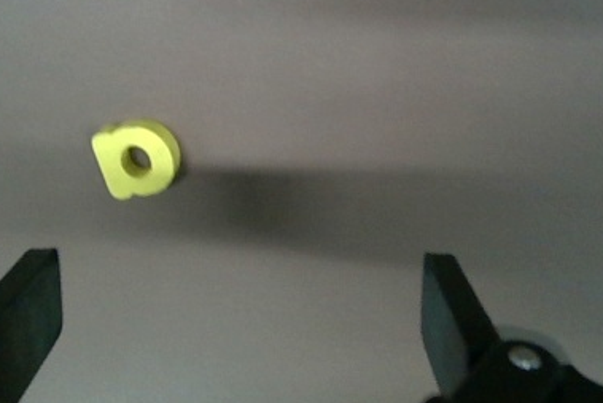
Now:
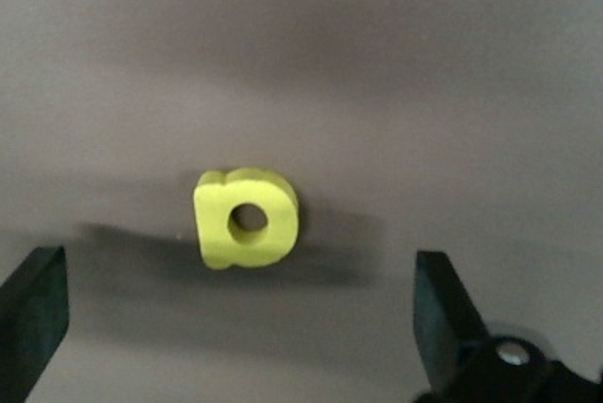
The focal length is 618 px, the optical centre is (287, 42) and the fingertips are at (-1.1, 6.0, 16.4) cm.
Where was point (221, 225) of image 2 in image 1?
[117, 164]
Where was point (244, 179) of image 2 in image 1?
[128, 127]
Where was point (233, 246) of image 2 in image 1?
[129, 179]
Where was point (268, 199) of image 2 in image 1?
[147, 142]
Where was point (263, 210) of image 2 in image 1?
[145, 151]
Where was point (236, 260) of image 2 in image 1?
[134, 191]
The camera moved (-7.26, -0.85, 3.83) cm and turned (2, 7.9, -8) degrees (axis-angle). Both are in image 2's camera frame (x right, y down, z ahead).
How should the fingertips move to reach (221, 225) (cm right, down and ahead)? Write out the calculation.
In image 1: (117, 164)
Lens distortion: small
Without the rotation = (117, 164) rotated by (-2, -7.9, 8) degrees = (2, 161)
Parallax in x = 2 - 221 = -219 px
Pixels from centre = 2 - 287 = -285 px
Depth = (focal length * move right - pixels from centre * move ahead) / parallax = (618 * (-7.26) - (-285) * 3.83) / (-219) = (-4486.68 - (-1091.55)) / (-219) = -3395.13 / (-219) = 15.5 cm
Right of the camera = (x - centre x) * depth / focal length = (221 - 287) * 15.5 / 618 = -1.7 cm
Down from the camera = (y - centre y) * depth / focal length = (225 - 42) * 15.5 / 618 = 4.6 cm
Offset = (right, down, depth) - fingertips = (-1.7, 4.6, 15.5) - (-1.1, 6.0, 16.4) = (-0.6, -1.4, -0.9) cm
Between the fingers? maybe
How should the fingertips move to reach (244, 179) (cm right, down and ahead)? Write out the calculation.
In image 1: (128, 127)
Lens distortion: small
Without the rotation = (128, 127) rotated by (-2, -7.9, 8) degrees = (20, 123)
Parallax in x = 20 - 244 = -224 px
Pixels from centre = 20 - 287 = -267 px
Depth = (focal length * move right - pixels from centre * move ahead) / parallax = (618 * (-7.26) - (-267) * 3.83) / (-224) = (-4486.68 - (-1022.61)) / (-224) = -3464.07 / (-224) = 15.5 cm
Right of the camera = (x - centre x) * depth / focal length = (244 - 287) * 15.5 / 618 = -1.1 cm
Down from the camera = (y - centre y) * depth / focal length = (179 - 42) * 15.5 / 618 = 3.4 cm
Offset = (right, down, depth) - fingertips = (-1.1, 3.4, 15.5) - (-1.1, 6.0, 16.4) = (0.0, -2.6, -0.9) cm
Between the fingers? no
